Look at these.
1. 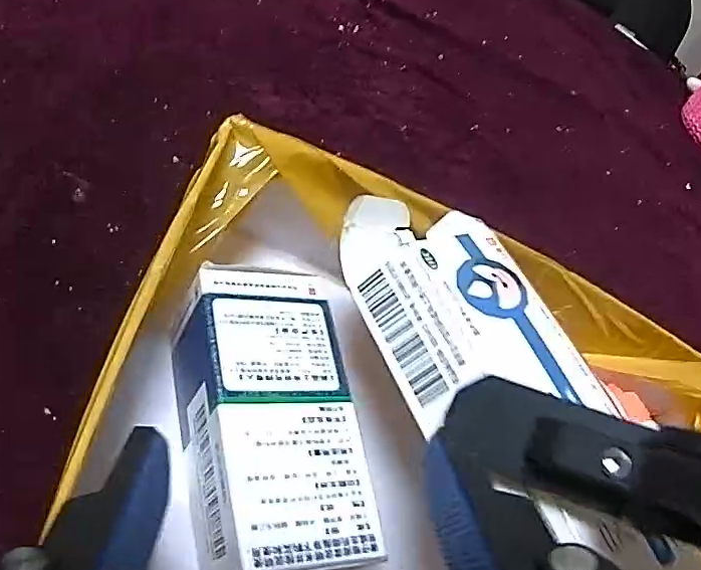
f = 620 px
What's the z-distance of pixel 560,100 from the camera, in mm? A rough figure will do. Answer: ~407mm
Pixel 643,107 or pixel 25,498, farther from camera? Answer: Pixel 643,107
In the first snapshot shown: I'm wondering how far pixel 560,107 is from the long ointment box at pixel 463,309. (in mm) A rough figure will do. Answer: ~314mm
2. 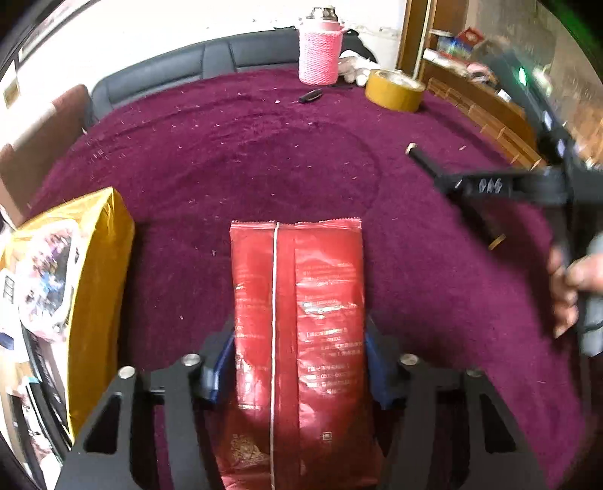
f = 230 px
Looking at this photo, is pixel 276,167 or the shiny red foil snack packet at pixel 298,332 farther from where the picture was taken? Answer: Pixel 276,167
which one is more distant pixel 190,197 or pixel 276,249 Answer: Pixel 190,197
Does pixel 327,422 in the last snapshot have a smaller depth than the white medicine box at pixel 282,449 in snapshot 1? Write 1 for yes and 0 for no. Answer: 1
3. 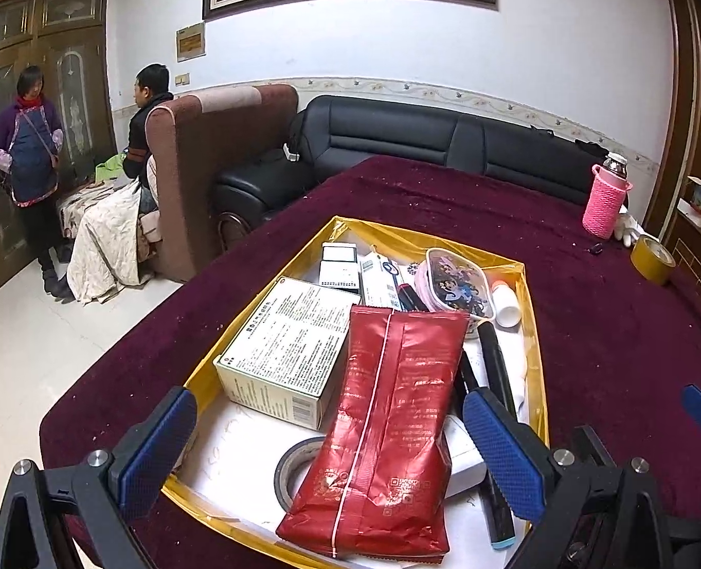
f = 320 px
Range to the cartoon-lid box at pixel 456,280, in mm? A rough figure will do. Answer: ~288mm
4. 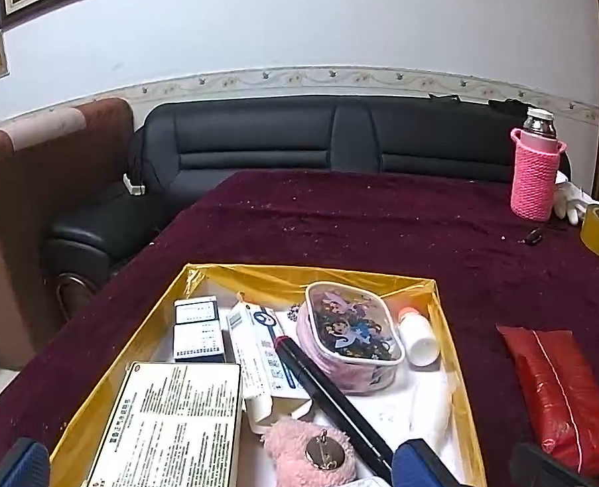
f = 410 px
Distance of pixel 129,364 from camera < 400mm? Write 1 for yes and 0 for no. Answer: 1
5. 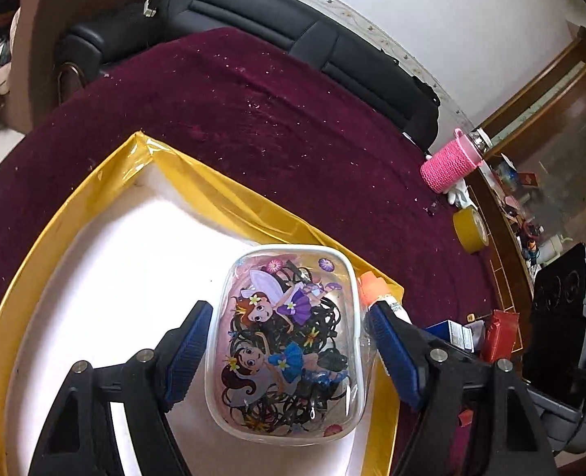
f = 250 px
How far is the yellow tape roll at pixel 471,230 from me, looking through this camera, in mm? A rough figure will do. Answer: ~442mm
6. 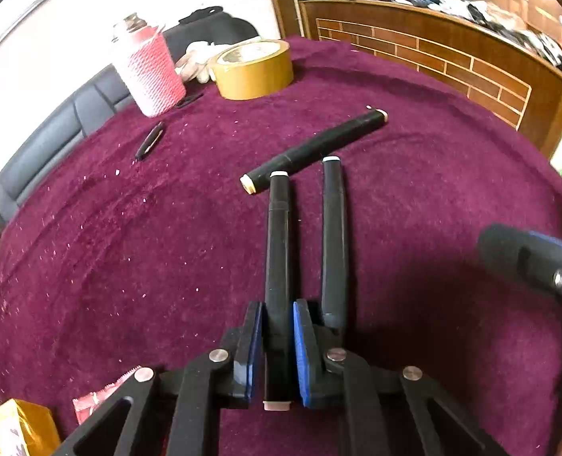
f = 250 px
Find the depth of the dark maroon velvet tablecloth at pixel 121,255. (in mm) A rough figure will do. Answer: ~173mm
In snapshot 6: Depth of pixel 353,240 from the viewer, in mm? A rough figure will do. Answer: ~143mm
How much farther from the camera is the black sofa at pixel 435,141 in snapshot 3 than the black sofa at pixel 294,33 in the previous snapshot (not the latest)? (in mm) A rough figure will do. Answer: 465mm
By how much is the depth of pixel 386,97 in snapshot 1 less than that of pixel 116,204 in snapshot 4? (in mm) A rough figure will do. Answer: 1113mm
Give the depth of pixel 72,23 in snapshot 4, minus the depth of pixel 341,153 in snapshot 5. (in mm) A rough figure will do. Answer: 1307mm
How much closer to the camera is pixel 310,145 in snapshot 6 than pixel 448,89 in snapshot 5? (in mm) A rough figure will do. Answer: 1071mm
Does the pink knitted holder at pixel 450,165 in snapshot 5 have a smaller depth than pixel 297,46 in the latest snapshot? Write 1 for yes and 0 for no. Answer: 0
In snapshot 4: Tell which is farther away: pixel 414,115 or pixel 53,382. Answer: Pixel 414,115
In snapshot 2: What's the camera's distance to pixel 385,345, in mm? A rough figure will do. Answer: ~86mm
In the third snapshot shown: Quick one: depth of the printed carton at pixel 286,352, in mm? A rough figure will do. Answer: ~190mm
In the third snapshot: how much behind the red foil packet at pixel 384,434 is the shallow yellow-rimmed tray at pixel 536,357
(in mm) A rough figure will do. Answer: ~60mm
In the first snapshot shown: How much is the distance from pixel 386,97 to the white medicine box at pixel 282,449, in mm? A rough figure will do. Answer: ~216mm
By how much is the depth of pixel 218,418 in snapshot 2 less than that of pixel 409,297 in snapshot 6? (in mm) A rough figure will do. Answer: 23mm
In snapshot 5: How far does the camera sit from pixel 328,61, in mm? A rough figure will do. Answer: ~1048mm
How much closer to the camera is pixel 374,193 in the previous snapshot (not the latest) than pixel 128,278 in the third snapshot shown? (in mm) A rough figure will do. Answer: 1059mm
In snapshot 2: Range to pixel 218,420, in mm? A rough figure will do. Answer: ~93mm
